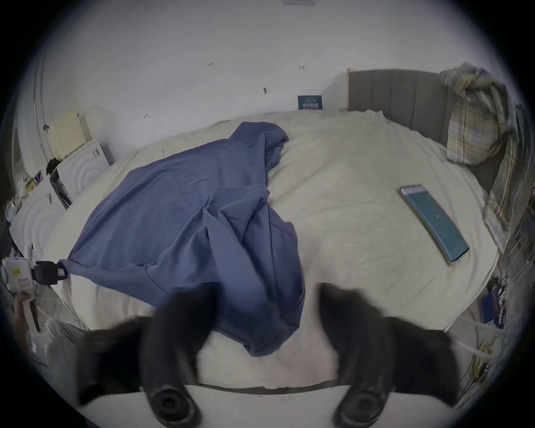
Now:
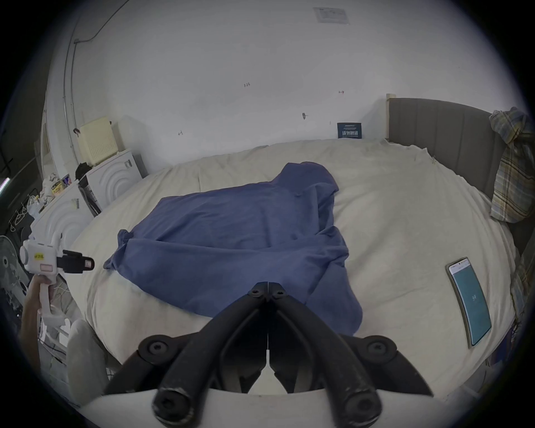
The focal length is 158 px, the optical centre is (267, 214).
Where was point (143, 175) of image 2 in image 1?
[110, 163]
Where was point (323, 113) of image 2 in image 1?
[284, 87]
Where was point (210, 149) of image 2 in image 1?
[175, 129]
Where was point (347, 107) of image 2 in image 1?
[308, 81]
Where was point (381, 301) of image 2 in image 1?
[327, 209]
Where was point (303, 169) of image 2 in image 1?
[257, 126]
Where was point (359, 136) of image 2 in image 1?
[320, 107]
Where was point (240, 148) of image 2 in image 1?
[203, 124]
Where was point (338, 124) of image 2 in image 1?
[299, 97]
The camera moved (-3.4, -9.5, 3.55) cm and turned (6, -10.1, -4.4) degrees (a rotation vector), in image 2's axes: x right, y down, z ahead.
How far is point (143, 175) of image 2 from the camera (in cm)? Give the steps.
Same point in image 1: (110, 163)
Lens distortion: too large to triangulate
Estimated depth ≈ 138.3 cm
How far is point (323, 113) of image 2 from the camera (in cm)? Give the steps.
Same point in image 1: (284, 87)
Lens distortion: too large to triangulate
Estimated depth ≈ 86.8 cm
